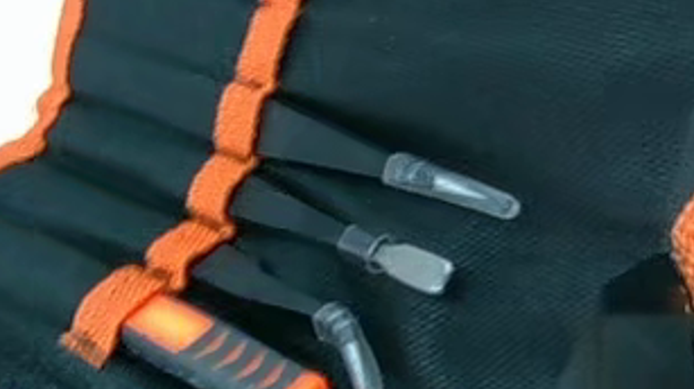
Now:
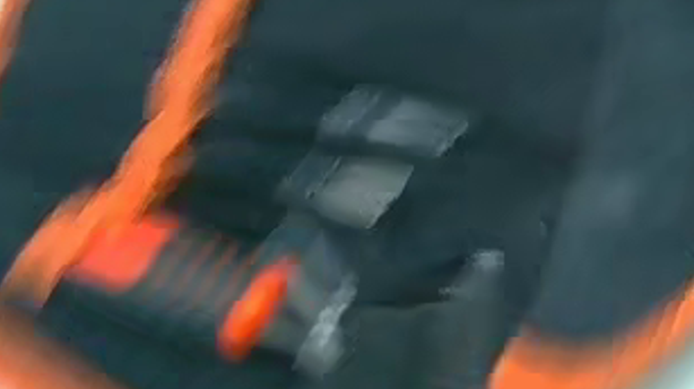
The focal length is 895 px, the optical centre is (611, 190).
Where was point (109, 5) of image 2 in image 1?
[166, 25]
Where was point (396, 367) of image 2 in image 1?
on the gripper
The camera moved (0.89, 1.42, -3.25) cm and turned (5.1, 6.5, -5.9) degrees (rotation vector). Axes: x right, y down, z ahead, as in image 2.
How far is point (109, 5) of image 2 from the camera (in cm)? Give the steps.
In image 1: (166, 25)
Lens distortion: small
Without the rotation = (166, 25) rotated by (-5.1, -6.5, 5.9) degrees = (56, 46)
Shift in x = 56 - 109 = -53 px
Pixels from centre = 56 - 611 = -555 px
Depth = (focal length · move right - pixels from centre · move ahead) / shift = (895 · 0.89 - (-555) · (-3.25)) / (-53) = (796.55 - 1803.75) / (-53) = -1007.2 / (-53) = 19.0 cm
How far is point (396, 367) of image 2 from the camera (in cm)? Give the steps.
In image 1: it moves with the camera, so can't triangulate
Depth ≈ 6.8 cm
